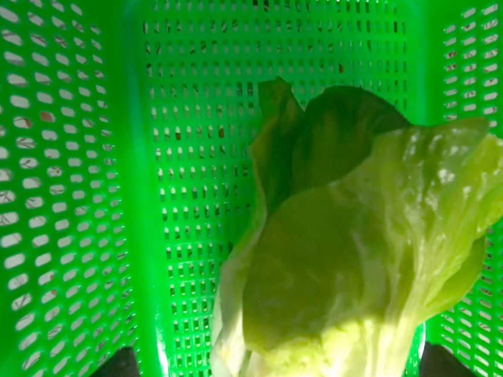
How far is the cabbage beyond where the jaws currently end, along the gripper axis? 1.0 cm.
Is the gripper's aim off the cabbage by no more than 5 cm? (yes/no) Yes.
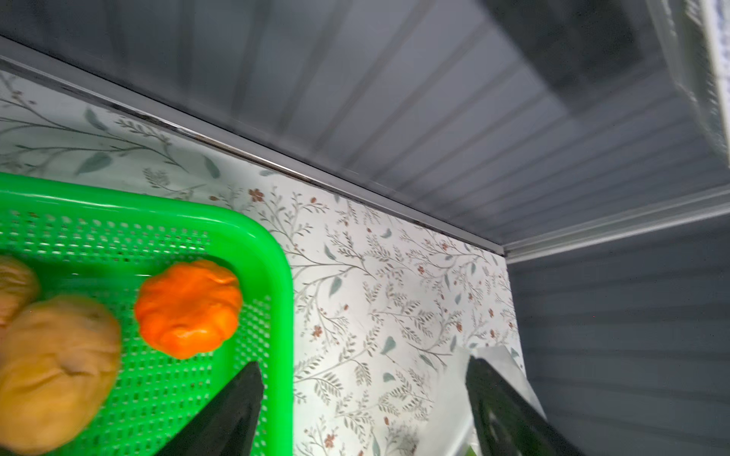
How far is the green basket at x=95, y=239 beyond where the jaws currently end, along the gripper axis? 11.2 cm.
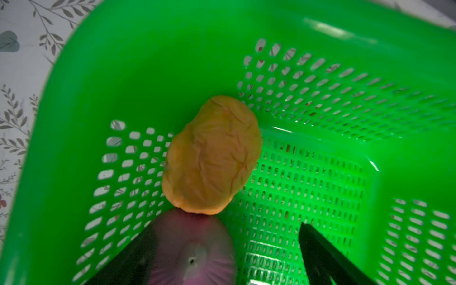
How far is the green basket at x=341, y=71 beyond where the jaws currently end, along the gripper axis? 2.7 cm.
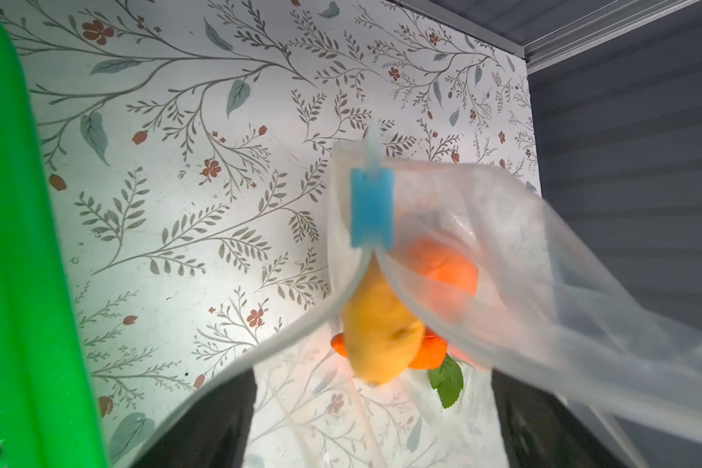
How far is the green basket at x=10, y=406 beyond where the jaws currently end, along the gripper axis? 1.0 cm.
